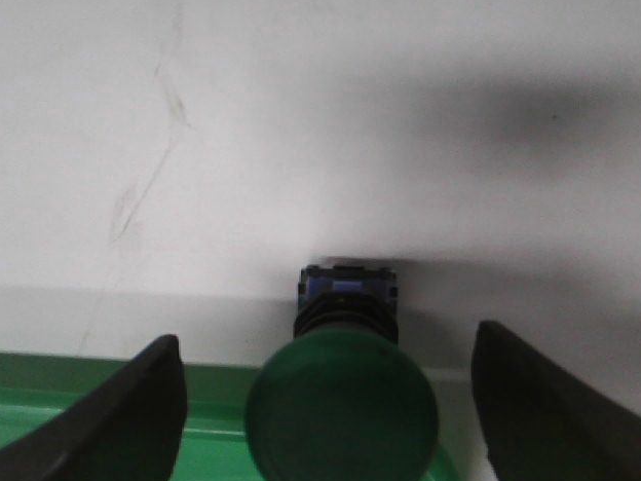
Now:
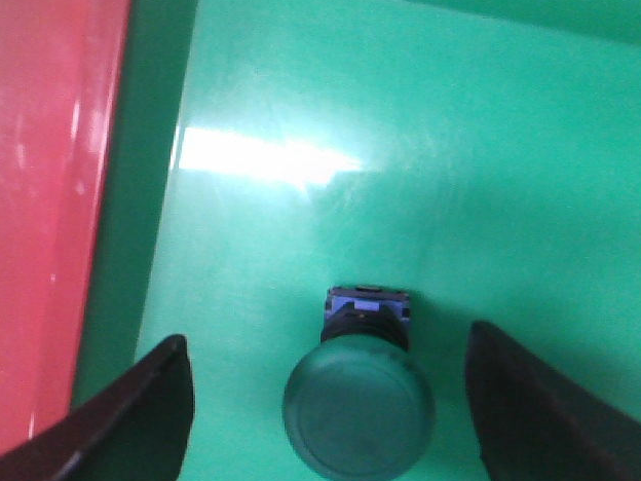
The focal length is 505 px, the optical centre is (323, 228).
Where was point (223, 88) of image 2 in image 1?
out of view
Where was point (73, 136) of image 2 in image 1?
out of view
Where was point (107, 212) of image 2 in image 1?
out of view
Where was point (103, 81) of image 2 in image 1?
out of view
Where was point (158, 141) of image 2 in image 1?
out of view
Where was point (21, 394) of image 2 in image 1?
out of view
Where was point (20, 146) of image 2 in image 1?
out of view
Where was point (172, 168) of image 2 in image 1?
out of view
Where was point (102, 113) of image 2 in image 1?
out of view
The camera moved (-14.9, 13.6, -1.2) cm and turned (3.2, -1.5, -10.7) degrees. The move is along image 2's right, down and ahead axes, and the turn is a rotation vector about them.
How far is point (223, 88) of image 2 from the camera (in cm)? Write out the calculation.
In image 1: out of view, so can't triangulate
Estimated depth: about 20.4 cm
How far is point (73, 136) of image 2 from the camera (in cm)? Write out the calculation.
In image 1: out of view, so can't triangulate
Estimated depth: about 18.5 cm
